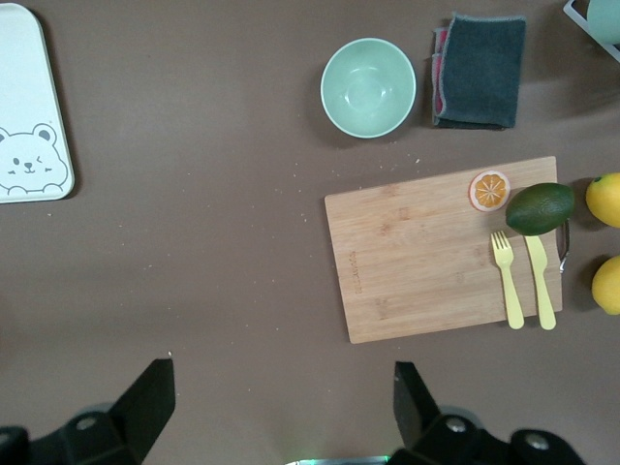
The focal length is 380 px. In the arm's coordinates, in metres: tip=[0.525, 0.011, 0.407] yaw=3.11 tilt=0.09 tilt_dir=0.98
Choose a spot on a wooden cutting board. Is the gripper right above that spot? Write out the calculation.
Wooden cutting board: at (418, 271)
Spot straight below the gripper: (316, 220)
Error right in the image ≈ 0.152 m
Error up in the image ≈ -0.074 m
Image right, in the arm's axes = (cos(yaw), sin(yaw)) = (cos(3.11), sin(3.11)) = (-1.000, 0.032)
Image up, in the arm's axes = (-sin(yaw), cos(yaw)) = (-0.032, -1.000)
Move = error right · image right + error up · image up = 0.152 · (-1.000, 0.032) + (-0.074) · (-0.032, -1.000) = (-0.150, 0.079) m
Goal = tip + move = (0.525, 0.011) + (-0.150, 0.079) = (0.375, 0.090) m
Distance to move = √((-0.150)² + 0.079²) = 0.170 m
Lined up (within 0.02 m)? 0.170 ≥ 0.02, so no
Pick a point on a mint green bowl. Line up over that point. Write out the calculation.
Mint green bowl: at (369, 77)
Spot straight below the gripper: (316, 220)
Error right in the image ≈ 0.073 m
Error up in the image ≈ 0.199 m
Image right, in the arm's axes = (cos(yaw), sin(yaw)) = (cos(3.11), sin(3.11)) = (-1.000, 0.032)
Image up, in the arm's axes = (-sin(yaw), cos(yaw)) = (-0.032, -1.000)
Move = error right · image right + error up · image up = 0.073 · (-1.000, 0.032) + 0.199 · (-0.032, -1.000) = (-0.079, -0.197) m
Goal = tip + move = (0.525, 0.011) + (-0.079, -0.197) = (0.446, -0.186) m
Distance to move = √((-0.079)² + (-0.197)²) = 0.212 m
Already lined up (within 0.02 m)? 0.212 ≥ 0.02, so no
